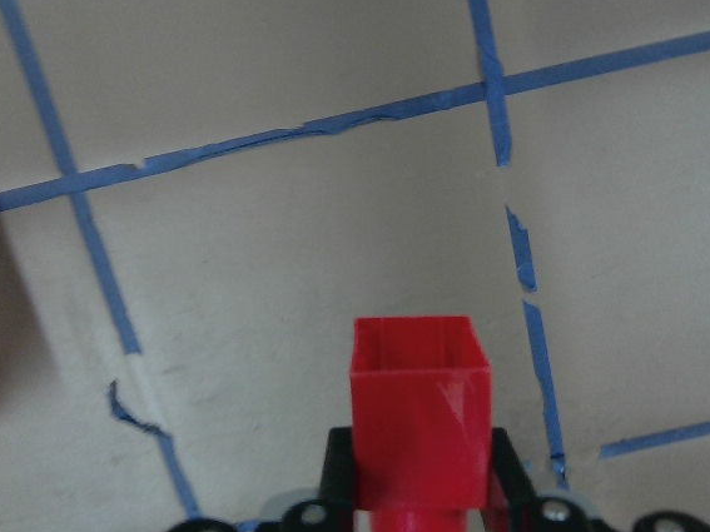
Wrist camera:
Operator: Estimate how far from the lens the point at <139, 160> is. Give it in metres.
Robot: 0.320 m
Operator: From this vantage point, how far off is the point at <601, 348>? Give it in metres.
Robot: 0.353 m
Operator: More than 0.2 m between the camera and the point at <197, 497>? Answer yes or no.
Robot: yes
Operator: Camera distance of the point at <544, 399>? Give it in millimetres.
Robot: 361 mm
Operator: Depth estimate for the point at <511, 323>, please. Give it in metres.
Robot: 0.348 m
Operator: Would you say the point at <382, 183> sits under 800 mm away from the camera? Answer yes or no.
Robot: yes
